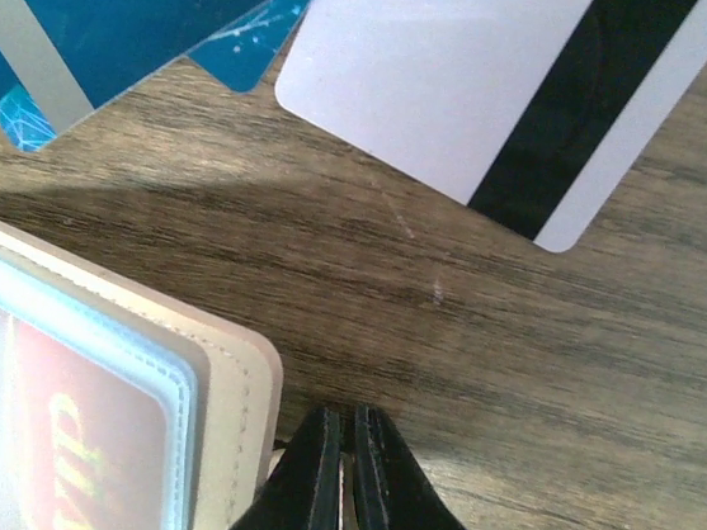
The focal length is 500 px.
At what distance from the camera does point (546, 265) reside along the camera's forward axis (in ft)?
0.27

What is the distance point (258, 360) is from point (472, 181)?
49 mm

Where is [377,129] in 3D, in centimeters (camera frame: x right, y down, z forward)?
(0.4, -2.1, 7.7)

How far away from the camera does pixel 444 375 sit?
0.300 feet

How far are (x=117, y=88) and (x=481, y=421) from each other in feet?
0.28

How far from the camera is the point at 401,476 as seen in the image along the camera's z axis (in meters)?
0.07

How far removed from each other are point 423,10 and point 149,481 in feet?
0.29

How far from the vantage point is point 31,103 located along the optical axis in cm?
8.0

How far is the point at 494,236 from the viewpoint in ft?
0.27

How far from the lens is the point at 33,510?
0.10 meters

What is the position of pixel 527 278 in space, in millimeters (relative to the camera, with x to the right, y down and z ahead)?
(29, 2, 84)

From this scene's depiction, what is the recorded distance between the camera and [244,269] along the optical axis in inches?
3.44

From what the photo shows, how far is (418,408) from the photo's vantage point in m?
0.09

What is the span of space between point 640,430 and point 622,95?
6.0 cm

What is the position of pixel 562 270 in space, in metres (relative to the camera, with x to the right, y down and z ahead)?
(0.035, 0.001, 0.083)

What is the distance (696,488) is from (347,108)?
95 mm

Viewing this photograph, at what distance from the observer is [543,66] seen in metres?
0.07

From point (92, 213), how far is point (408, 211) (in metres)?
0.06
